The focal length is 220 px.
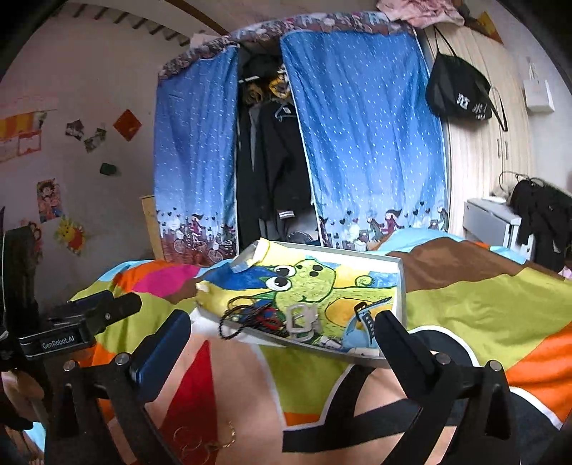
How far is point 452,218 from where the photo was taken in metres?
0.844

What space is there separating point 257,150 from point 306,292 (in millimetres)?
824

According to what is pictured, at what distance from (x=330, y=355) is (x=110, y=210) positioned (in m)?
2.455

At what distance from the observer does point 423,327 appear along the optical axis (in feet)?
0.965

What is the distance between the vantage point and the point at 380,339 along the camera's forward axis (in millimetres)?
94

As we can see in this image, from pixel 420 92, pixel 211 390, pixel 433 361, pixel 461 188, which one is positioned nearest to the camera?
pixel 433 361

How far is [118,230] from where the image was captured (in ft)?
6.198

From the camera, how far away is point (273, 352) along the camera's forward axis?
0.311 metres

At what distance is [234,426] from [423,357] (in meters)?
0.313

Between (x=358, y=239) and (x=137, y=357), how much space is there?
1.036 m

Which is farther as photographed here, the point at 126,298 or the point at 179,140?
the point at 179,140

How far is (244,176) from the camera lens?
105.1 centimetres

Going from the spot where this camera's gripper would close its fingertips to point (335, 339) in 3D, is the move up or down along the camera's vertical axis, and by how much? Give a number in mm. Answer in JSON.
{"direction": "down", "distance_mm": 94}

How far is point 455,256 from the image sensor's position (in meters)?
0.400

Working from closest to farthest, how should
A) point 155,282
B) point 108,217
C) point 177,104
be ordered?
point 155,282 < point 177,104 < point 108,217

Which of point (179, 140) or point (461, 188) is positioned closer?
point (461, 188)

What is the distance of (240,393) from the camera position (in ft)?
0.910

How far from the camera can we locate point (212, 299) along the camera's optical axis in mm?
397

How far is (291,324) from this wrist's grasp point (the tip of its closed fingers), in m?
0.198

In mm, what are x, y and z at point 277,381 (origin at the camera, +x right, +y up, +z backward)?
(-7, -190, -275)

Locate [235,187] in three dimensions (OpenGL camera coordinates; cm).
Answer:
(-24.1, 31.7, -108.1)

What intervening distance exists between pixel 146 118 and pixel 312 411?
10.239 feet

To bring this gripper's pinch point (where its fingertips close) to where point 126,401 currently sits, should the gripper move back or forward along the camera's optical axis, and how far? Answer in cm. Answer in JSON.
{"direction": "back", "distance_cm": 8.7}

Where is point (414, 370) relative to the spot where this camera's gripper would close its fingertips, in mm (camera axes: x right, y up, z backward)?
(50, -10, 66)

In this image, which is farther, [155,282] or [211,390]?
[155,282]

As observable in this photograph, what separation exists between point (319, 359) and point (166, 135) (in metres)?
1.417

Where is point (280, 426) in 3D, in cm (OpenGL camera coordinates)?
(-0.2, -24.7, -23.2)
